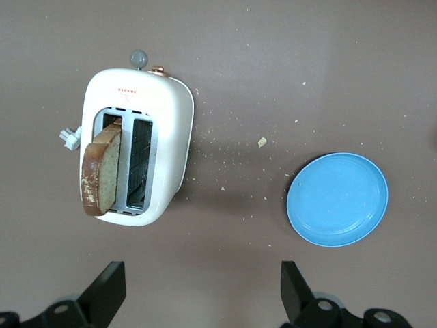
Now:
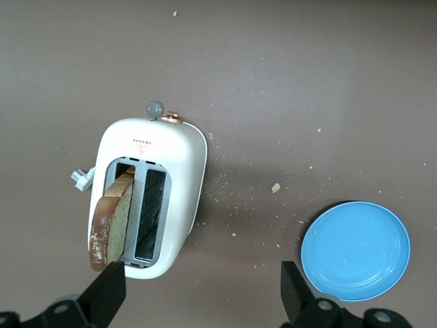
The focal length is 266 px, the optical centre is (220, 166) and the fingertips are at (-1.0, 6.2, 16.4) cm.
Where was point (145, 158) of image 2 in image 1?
[131, 108]
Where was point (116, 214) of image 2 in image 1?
[105, 160]
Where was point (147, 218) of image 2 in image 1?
[137, 171]
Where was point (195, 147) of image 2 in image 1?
[181, 99]
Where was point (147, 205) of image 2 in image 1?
[136, 157]
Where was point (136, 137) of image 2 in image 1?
[121, 86]
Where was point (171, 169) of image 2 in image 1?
[158, 118]
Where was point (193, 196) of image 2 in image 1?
[181, 148]
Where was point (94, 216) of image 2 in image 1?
[84, 161]
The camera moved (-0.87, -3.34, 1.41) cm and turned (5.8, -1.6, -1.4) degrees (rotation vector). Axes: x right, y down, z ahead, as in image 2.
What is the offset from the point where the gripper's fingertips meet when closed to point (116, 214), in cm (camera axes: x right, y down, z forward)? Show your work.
In image 1: (105, 160)
Lens distortion: small
Corrected for the turn = (105, 160) rotated by (-5.8, 1.6, 1.4) degrees = (113, 184)
Parallax in y = 184 - 214 = -30 px
Pixels from centre = 184 - 166 = 18 px
Depth = (focal length * move down - pixels from centre * move ahead) / parallax = (266 * (-3.34) - 18 * 1.41) / (-30) = (-888.44 - 25.38) / (-30) = -913.82 / (-30) = 30.5 cm
Right of the camera = (x - centre x) * depth / focal length = (116 - 220) * 30.5 / 266 = -11.9 cm
Down from the camera = (y - centre y) * depth / focal length = (214 - 166) * 30.5 / 266 = 5.5 cm
From the fingertips = (right, down, depth) - fingertips = (-11.9, 5.5, 30.5) - (-1.0, 6.2, 16.4) = (-10.9, -0.7, 14.1) cm
Between the fingers? no
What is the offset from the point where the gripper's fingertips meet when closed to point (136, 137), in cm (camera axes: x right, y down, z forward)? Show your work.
In image 1: (121, 86)
Lens distortion: small
Corrected for the turn = (121, 86) rotated by (-5.8, 1.6, 1.4) degrees = (133, 113)
Parallax in y = 113 - 137 = -24 px
Pixels from centre = 113 - 166 = -53 px
Depth = (focal length * move down - pixels from centre * move ahead) / parallax = (266 * (-3.34) - (-53) * 1.41) / (-24) = (-888.44 - (-74.73)) / (-24) = -813.71 / (-24) = 33.9 cm
Right of the camera = (x - centre x) * depth / focal length = (136 - 220) * 33.9 / 266 = -10.7 cm
Down from the camera = (y - centre y) * depth / focal length = (137 - 166) * 33.9 / 266 = -3.7 cm
From the fingertips = (right, down, depth) - fingertips = (-10.7, -3.7, 33.9) - (-1.0, 6.2, 16.4) = (-9.7, -9.9, 17.5) cm
Between the fingers? no
